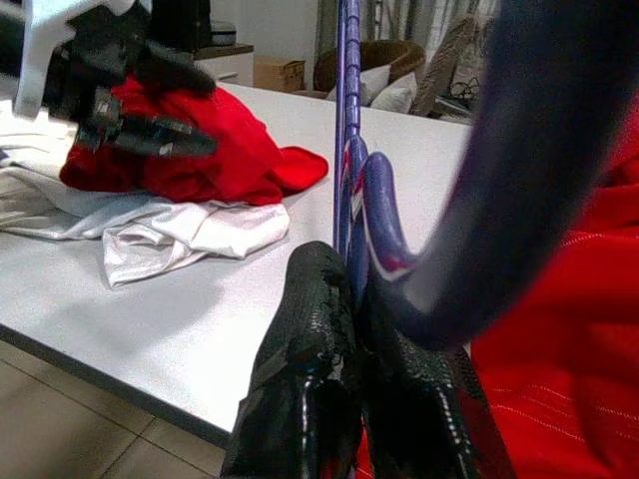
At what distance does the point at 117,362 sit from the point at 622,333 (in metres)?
0.236

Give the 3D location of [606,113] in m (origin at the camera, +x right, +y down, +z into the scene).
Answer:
(0.026, -0.011, 0.036)

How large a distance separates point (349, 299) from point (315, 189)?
358 millimetres

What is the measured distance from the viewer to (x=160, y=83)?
290 millimetres

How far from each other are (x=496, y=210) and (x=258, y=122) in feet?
1.078

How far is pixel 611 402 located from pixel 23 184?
0.426 metres

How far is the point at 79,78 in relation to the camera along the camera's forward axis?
214mm

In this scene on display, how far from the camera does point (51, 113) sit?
222 millimetres

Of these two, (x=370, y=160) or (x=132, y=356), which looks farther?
(x=132, y=356)

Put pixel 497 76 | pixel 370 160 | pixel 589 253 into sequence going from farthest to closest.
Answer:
pixel 589 253 → pixel 370 160 → pixel 497 76

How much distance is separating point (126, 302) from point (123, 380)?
0.189ft

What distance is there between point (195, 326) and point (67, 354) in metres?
0.069

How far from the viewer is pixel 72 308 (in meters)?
0.246

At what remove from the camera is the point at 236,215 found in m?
0.329

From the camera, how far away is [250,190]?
348 mm

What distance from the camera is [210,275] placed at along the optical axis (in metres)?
0.280

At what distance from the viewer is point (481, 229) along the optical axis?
0.047 m

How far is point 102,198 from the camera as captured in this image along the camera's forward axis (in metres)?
0.333

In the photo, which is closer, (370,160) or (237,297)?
(370,160)

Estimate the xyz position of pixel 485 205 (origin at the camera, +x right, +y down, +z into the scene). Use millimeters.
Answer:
(19, -4, 46)

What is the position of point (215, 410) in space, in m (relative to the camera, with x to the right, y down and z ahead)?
(-0.052, 0.087, 0.200)

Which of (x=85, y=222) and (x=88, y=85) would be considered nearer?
(x=88, y=85)

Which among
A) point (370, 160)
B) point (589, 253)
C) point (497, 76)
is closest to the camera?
point (497, 76)
